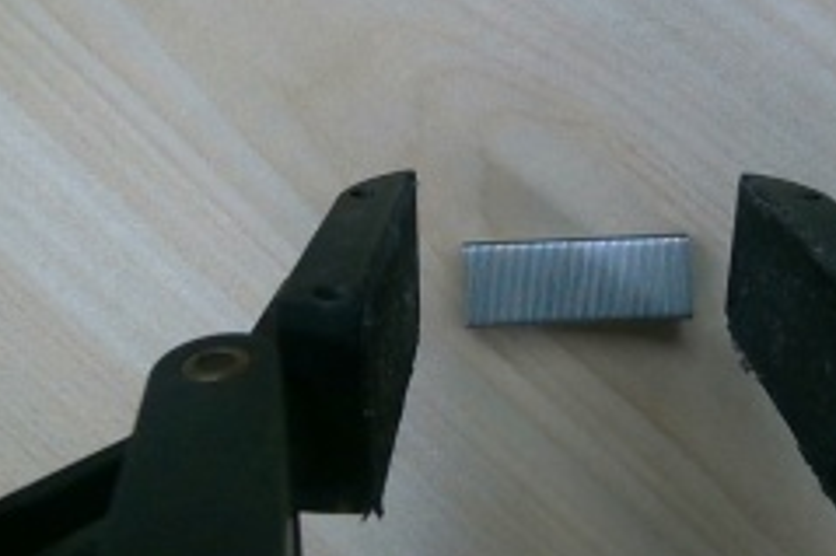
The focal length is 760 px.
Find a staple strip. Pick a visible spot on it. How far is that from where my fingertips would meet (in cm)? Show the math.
Where the fingertips would meet: at (569, 229), depth ≈ 11.2 cm
Staple strip: at (575, 281), depth ≈ 11.5 cm
Forward = object depth - fingertip depth = 11.5 - 11.2 = 0.3 cm
Right of the fingertips ≈ 0.1 cm
Down from the fingertips ≈ 0.8 cm
Total distance = √(forward² + right² + down²) = √(0.3² + 0.1² + 0.8²) = 0.9 cm
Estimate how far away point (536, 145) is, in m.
0.126
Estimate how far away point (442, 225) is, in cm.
12.6
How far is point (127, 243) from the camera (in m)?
0.128
